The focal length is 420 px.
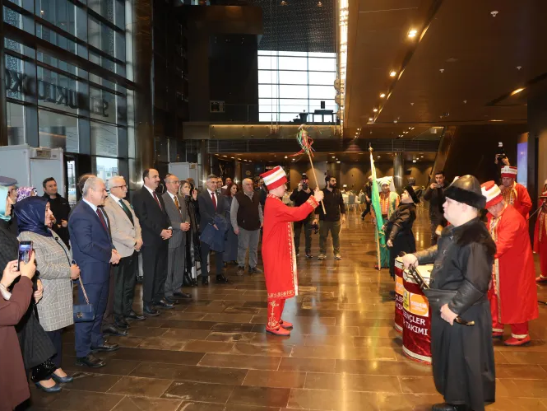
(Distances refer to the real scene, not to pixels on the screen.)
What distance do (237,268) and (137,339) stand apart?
12.8 feet

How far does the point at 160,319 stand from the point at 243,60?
21624 mm

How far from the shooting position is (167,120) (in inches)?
717

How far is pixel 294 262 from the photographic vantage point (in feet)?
15.7

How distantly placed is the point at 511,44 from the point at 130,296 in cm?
644

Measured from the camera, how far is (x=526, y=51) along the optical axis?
669cm

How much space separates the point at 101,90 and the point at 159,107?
454 centimetres

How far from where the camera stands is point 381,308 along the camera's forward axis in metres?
5.53

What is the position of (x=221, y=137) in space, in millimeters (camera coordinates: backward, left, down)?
(-21571, 2651, -3447)

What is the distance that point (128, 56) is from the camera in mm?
13974

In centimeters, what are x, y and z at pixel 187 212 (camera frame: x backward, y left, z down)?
(-667, 135, 12)

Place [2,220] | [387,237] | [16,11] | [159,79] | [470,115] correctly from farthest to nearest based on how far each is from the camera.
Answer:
[159,79] → [470,115] → [16,11] → [387,237] → [2,220]

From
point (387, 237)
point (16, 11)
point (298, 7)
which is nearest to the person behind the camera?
point (387, 237)

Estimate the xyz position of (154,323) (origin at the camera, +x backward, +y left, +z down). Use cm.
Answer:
(-509, 144, 142)

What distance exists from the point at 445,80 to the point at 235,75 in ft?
56.7

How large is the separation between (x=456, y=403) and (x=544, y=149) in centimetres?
851

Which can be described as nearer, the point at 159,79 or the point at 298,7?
the point at 159,79

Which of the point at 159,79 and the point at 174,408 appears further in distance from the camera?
the point at 159,79

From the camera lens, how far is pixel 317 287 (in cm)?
677

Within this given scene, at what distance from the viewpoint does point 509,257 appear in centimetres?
415

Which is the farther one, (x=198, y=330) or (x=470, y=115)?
(x=470, y=115)

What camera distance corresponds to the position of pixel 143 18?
13651 mm

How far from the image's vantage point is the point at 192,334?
4.68 meters
